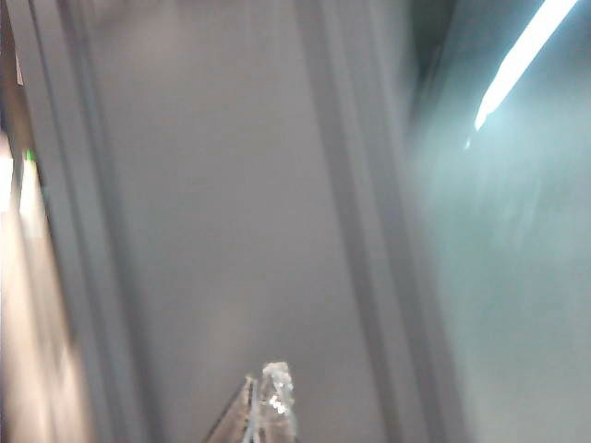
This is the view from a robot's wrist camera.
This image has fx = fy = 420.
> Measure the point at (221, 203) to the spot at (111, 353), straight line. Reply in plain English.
Roughly 166 mm in a straight line.
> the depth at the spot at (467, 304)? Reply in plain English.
Maybe 341 mm.
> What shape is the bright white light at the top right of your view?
A long, thin slanted streak
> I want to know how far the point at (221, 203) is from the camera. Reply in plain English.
358 mm from the camera.
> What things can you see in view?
A grey panel, a greenish glassy surface, a bright light streak and a shiny tip
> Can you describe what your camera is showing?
A blurry, tilted close view shows a grey panel with raised edges, a greenish glassy surface to its right, and a shiny pointed tip at the bottom.
